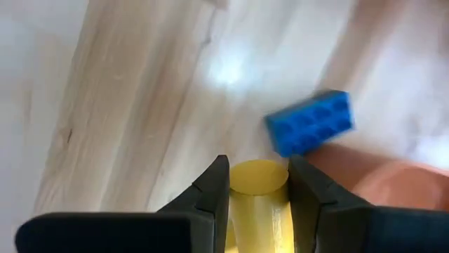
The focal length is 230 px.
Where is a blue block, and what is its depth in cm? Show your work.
Pixel: (313, 120)
Endpoints: (271, 140), (349, 108)
Size in pixels = √((349 - 271)² + (140 - 108)²) = 84 px
Physical size ≈ 6.5 cm
Depth = focal length × physical size / size in pixels = 230 × 6.5 / 84 = 17.8 cm
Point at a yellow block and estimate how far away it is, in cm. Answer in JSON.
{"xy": [259, 204], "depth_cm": 8.7}
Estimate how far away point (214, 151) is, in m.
0.18
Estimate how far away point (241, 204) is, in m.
0.09
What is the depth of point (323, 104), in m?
0.17
